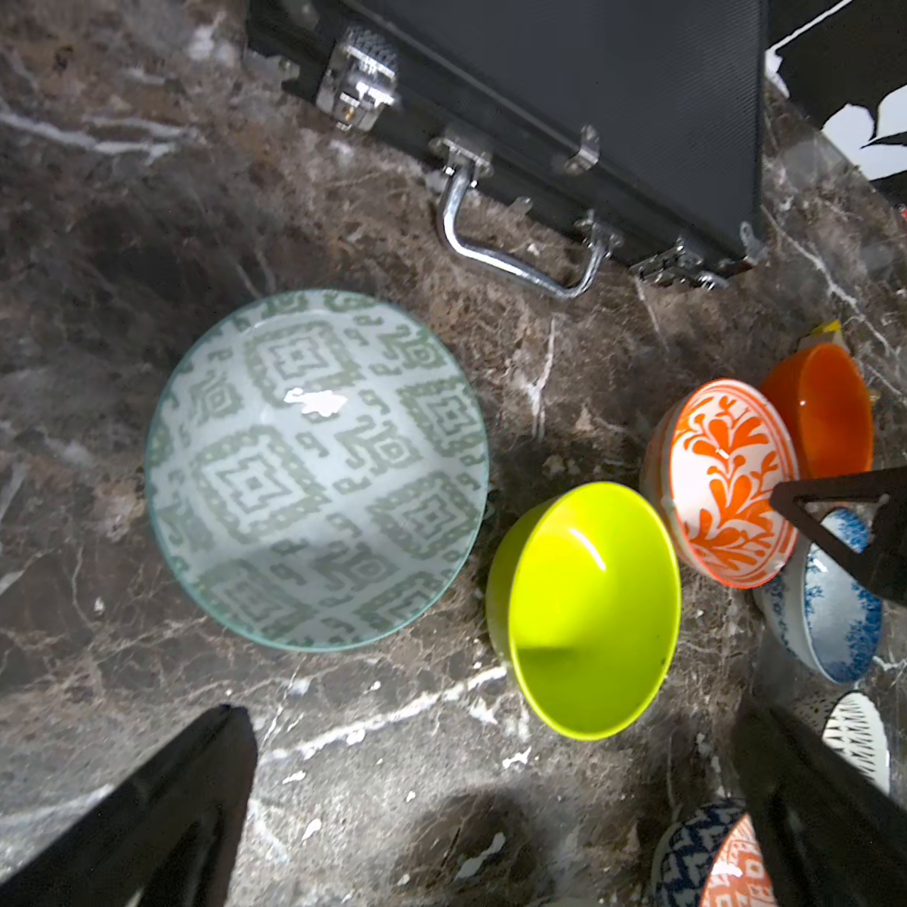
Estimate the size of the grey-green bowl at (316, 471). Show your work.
Actual span ~ 11.5 cm
Opposite edges: (144, 471), (489, 471)
Apparent span = 489 - 144 = 345 px
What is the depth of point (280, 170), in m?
0.23
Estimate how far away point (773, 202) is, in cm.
45.7
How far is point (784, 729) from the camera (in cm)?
8.3
